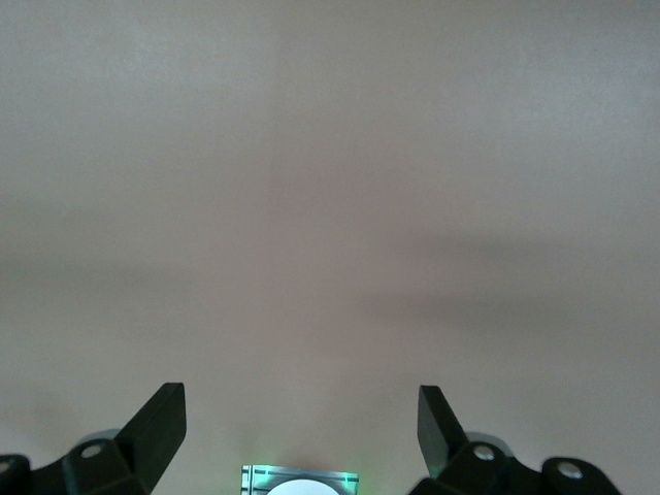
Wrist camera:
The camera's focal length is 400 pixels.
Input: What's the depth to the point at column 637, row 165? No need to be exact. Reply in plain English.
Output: From the lens, the point at column 637, row 165 is about 526 millimeters away.
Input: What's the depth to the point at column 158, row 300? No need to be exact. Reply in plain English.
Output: From the lens, the point at column 158, row 300 is about 578 millimeters away.
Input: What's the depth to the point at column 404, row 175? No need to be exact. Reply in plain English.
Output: From the lens, the point at column 404, row 175 is about 529 millimeters away.
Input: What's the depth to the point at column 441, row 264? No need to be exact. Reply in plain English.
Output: From the lens, the point at column 441, row 264 is about 564 millimeters away.
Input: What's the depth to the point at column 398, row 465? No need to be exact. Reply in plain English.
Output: From the lens, the point at column 398, row 465 is about 665 millimeters away.
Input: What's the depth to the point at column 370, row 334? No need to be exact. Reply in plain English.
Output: From the lens, the point at column 370, row 334 is about 595 millimeters away.
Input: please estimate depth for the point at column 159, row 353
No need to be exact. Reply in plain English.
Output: From the lens, the point at column 159, row 353 is about 603 millimeters away.
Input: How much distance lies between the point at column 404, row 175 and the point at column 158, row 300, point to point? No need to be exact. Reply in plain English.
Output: The Euclidean distance from the point at column 404, row 175 to the point at column 158, row 300 measures 392 millimeters.
